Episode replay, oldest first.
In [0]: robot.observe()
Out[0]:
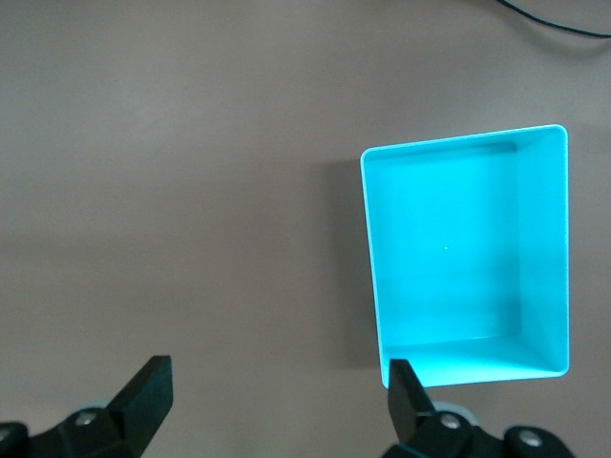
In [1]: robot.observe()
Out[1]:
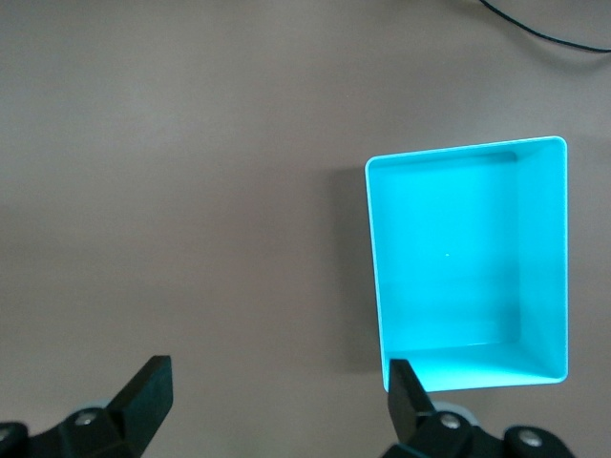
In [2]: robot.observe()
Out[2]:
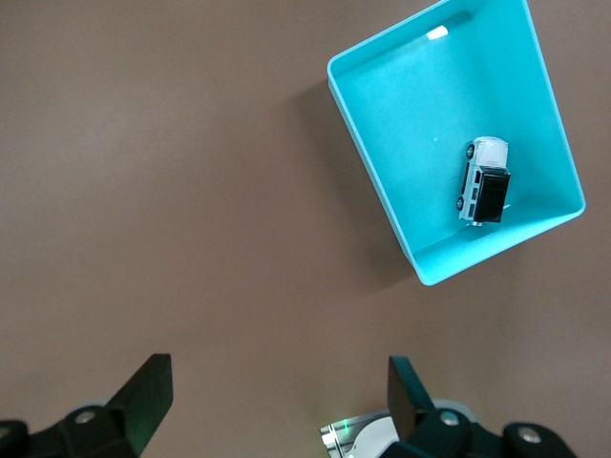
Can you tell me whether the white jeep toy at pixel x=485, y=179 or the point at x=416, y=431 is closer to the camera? the point at x=416, y=431
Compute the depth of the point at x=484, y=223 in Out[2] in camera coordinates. 584 mm
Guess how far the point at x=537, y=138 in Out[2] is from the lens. 520 mm
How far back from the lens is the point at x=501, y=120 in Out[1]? 534 mm
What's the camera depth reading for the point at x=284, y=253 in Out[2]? 588 mm
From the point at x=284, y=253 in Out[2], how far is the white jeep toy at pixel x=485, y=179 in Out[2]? 316 mm
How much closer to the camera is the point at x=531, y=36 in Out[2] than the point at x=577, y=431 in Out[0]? 157 mm
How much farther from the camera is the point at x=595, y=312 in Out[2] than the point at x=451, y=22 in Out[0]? 138 mm
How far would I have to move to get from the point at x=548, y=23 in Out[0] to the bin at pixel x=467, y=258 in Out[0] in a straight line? 341 mm
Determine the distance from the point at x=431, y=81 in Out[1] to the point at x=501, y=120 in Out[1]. 118 mm
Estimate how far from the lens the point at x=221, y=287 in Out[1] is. 596 mm
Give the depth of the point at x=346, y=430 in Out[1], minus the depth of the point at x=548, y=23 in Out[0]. 128 mm
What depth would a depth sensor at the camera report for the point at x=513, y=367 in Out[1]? 524 mm
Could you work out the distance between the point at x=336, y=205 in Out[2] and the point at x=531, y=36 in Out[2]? 327 mm
